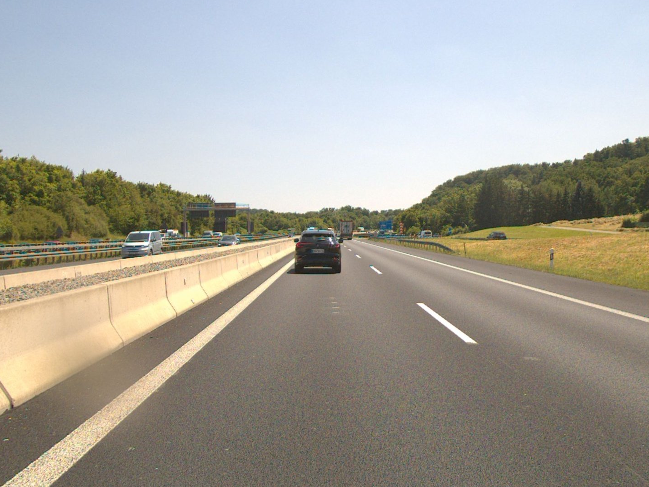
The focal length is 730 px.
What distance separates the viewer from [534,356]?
29.9 feet

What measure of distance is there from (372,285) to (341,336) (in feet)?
34.3

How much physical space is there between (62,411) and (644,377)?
585 cm

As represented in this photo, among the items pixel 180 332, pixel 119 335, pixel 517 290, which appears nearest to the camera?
pixel 119 335

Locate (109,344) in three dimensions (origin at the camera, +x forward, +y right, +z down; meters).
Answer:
(9.21, -2.67, 1.20)

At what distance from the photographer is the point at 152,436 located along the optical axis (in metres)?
5.56

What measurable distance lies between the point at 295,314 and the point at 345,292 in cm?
527

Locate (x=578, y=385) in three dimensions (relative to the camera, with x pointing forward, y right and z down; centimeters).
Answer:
(744, 259, 138)

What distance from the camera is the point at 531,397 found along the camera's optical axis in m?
6.90

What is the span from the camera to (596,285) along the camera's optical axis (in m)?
21.8

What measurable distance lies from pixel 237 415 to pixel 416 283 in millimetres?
16876

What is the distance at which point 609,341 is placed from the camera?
34.4ft

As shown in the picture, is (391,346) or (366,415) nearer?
(366,415)

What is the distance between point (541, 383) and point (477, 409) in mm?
1384

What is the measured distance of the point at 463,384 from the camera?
7.50 meters

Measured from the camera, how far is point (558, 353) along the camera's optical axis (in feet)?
31.1

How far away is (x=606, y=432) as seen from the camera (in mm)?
5661

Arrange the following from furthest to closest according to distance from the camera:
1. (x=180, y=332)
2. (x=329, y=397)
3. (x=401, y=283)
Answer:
(x=401, y=283)
(x=180, y=332)
(x=329, y=397)

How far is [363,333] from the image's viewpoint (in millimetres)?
11287

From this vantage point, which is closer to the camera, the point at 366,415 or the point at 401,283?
the point at 366,415

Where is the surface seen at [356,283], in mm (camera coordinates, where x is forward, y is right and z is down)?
(22505, 978, 1151)

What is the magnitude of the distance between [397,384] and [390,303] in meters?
8.53
